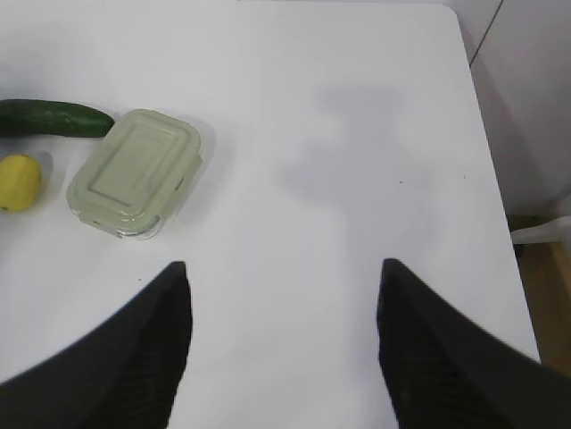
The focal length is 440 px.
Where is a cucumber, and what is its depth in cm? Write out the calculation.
Position in the image: (22, 116)
Edges: (56, 134), (57, 102)
Size in the image = √((57 − 56)² + (134 − 102)²) = 32 px
Actual size ≈ 3.8 cm
Distance from the camera = focal length × actual size / size in the image = 440 × 3.8 / 32 = 52.2 cm
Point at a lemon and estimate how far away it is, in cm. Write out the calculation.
Position in the image: (20, 170)
Edges: (20, 155), (20, 210)
Size in the image = 210 − 155 = 55 px
Actual size ≈ 6.3 cm
Distance from the camera = focal length × actual size / size in the image = 440 × 6.3 / 55 = 50.4 cm
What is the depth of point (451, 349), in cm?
7.7
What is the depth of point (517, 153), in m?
1.02
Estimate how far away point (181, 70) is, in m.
0.61
